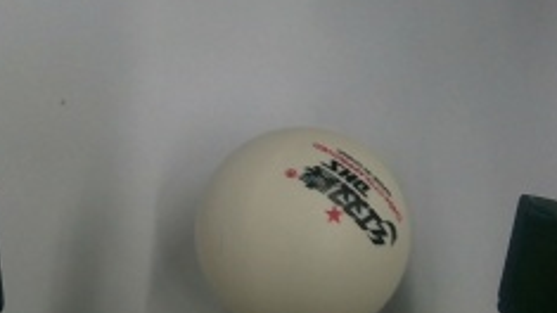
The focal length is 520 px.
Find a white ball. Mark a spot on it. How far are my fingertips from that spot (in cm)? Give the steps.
Where the fingertips would meet: at (247, 212), depth ~ 11.4 cm
White ball: at (302, 216), depth ~ 8.3 cm
Forward = object depth - fingertip depth = 8.3 - 11.4 = -3.1 cm
Right of the fingertips ~ 0.6 cm
Down from the fingertips ~ -0.1 cm
Total distance = sqrt(forward**2 + right**2 + down**2) = sqrt((-3.1)**2 + 0.6**2 + (-0.1)**2) = 3.2 cm
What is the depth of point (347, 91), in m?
0.136
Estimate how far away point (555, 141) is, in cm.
13.1
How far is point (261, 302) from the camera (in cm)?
8.8
